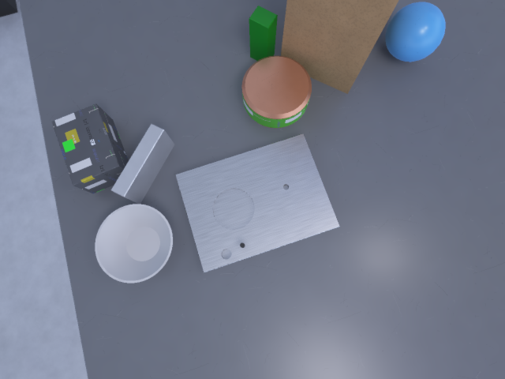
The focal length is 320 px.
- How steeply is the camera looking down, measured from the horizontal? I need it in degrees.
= 78
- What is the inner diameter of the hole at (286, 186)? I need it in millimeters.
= 7
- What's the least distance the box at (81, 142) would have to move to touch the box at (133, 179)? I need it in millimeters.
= 8
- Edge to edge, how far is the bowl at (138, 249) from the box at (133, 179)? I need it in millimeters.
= 5
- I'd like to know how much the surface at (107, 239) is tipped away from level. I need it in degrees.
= 55
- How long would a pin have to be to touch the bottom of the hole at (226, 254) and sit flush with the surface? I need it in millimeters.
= 8
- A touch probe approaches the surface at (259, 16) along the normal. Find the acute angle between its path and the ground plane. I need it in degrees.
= 90
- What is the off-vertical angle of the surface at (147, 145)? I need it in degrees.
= 90
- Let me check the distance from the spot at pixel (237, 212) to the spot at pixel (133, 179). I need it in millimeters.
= 122
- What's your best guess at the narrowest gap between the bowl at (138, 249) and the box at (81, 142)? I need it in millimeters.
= 40
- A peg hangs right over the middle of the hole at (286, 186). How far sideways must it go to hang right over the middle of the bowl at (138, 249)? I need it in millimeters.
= 182
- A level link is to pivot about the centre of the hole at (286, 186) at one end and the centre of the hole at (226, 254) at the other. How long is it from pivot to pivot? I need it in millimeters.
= 105
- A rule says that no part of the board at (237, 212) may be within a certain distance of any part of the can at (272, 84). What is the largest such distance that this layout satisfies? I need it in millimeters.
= 18
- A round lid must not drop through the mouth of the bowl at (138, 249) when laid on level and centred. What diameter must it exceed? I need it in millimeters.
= 81
